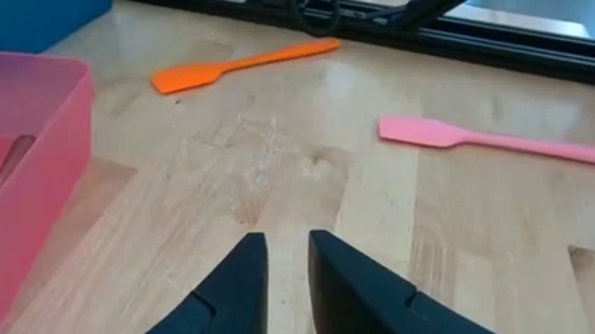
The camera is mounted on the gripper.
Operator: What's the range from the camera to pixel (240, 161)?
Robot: 34.8 cm
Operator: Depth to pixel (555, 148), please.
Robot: 40.0 cm
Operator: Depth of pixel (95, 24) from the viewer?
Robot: 50.6 cm
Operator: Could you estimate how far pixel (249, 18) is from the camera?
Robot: 54.7 cm
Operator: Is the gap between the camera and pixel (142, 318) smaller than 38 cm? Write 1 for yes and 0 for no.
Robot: 1
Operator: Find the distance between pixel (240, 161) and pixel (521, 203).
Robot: 19.7 cm
